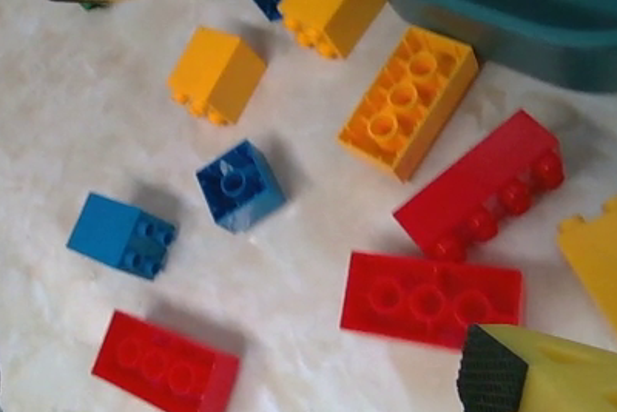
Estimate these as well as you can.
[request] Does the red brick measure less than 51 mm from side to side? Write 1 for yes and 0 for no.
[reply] 1
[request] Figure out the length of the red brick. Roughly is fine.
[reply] about 67 mm
